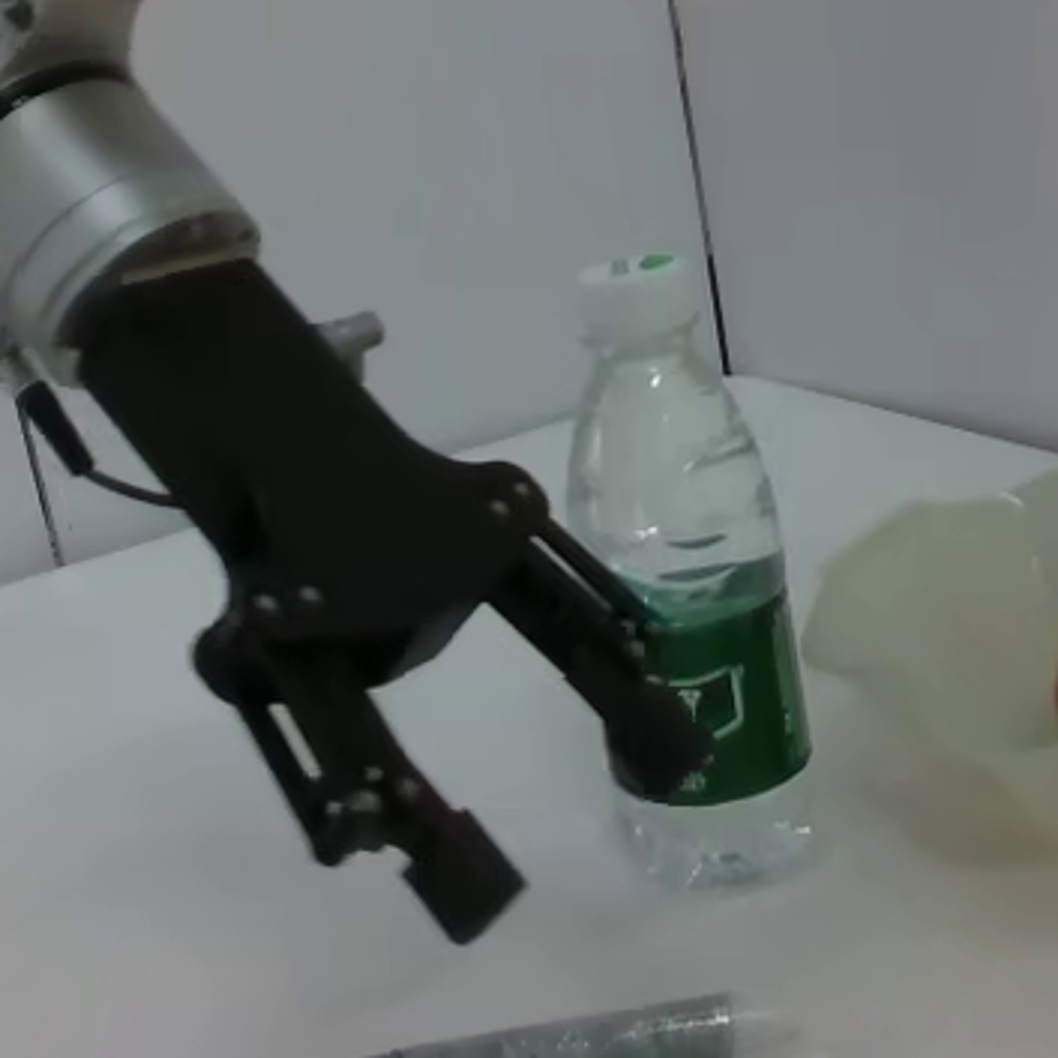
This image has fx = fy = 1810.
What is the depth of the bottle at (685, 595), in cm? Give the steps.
Physical size: about 17.9 cm
Endpoints: (633, 257), (730, 882)
Size in the image = sqrt((730 - 633)^2 + (882 - 257)^2) = 632 px
Distance = focal length * physical size / size in the image = 1810 * 17.9 / 632 = 51.3 cm
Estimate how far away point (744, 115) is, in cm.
99.1
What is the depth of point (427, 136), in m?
0.981
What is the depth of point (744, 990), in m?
0.468
